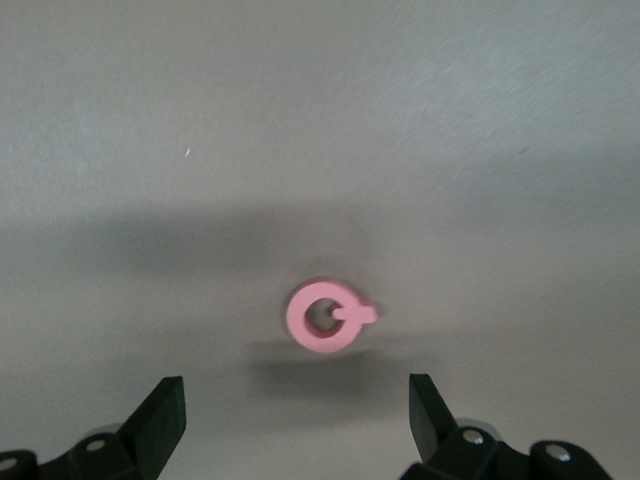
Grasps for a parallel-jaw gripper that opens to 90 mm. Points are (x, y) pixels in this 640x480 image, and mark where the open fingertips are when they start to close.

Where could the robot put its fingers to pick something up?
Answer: [[265, 307], [396, 316]]

